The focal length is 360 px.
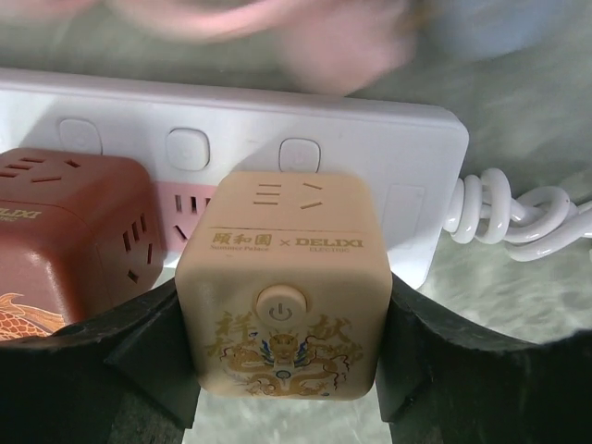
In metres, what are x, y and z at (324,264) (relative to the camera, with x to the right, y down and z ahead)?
(0.005, 0.011, 0.094)

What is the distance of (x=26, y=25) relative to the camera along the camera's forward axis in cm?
14.5

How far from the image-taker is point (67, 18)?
0.468 feet

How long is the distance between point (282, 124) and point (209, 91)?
0.034 meters

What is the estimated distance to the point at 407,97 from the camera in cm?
15.1

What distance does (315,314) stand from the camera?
9.8 cm

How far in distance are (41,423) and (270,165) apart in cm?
10.3

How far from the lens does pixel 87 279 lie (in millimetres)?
108

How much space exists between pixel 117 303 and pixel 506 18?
0.175m

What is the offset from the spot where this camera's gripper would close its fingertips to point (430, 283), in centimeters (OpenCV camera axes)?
(7.5, 1.6, 5.0)

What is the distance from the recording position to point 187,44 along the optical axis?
0.145 m

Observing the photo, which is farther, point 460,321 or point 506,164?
point 506,164

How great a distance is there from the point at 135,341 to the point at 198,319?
24 millimetres

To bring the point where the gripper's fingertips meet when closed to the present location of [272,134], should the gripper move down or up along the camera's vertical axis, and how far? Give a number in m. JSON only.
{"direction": "up", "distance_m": 0.050}

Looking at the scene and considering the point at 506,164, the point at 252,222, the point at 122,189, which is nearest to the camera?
the point at 252,222

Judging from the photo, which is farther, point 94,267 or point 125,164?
point 125,164

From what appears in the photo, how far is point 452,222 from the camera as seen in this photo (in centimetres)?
15.8

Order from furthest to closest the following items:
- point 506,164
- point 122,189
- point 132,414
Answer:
point 506,164 → point 122,189 → point 132,414

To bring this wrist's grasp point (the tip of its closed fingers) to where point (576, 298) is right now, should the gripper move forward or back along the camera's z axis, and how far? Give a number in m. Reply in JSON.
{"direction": "forward", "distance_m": 0.050}

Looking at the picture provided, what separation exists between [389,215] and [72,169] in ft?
0.398

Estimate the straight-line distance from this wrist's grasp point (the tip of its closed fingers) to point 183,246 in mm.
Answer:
48

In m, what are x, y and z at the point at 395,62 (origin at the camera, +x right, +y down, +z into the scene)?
(0.037, -0.063, 0.144)

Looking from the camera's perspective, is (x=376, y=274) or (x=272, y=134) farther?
(x=272, y=134)

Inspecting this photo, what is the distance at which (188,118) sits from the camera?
13.3 cm

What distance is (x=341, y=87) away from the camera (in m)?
0.150

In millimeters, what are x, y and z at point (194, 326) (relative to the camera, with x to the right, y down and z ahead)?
(-30, 30, 101)

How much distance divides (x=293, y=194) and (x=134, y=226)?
0.061m
